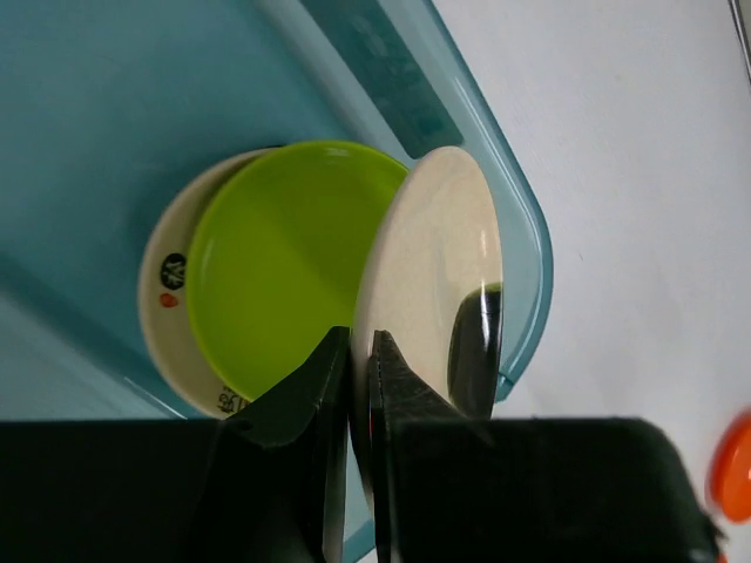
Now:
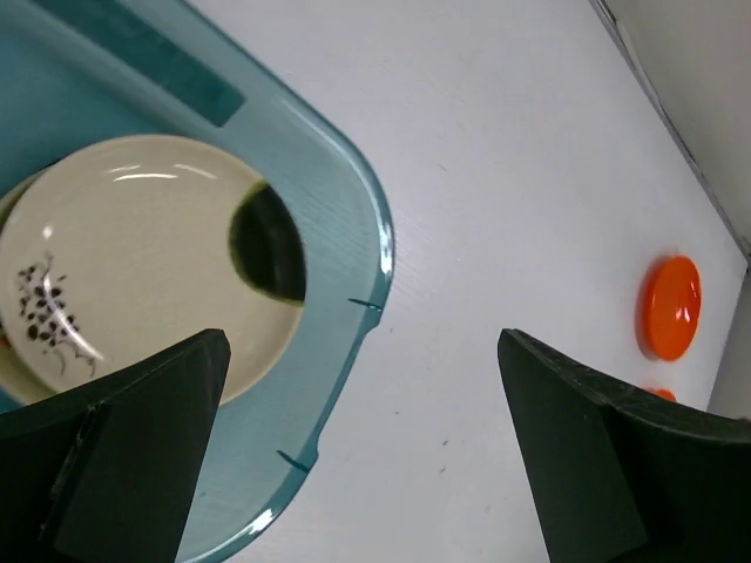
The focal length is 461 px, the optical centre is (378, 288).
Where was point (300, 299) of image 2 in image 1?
hidden
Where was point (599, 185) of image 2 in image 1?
[711, 318]
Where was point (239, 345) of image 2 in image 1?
hidden
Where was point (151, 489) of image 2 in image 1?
on the gripper
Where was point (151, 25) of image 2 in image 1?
[410, 51]
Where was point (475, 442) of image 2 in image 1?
hidden
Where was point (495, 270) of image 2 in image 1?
[593, 372]
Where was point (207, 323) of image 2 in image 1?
hidden
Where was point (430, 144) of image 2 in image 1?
[573, 230]
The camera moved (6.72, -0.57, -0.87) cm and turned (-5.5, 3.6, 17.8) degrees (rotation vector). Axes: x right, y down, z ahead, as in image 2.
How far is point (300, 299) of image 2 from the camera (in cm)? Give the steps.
Same point in image 1: hidden, so can't triangulate
Estimated depth ≈ 28.7 cm
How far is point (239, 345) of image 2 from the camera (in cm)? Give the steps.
Same point in image 1: hidden, so can't triangulate
Estimated depth ≈ 28.3 cm
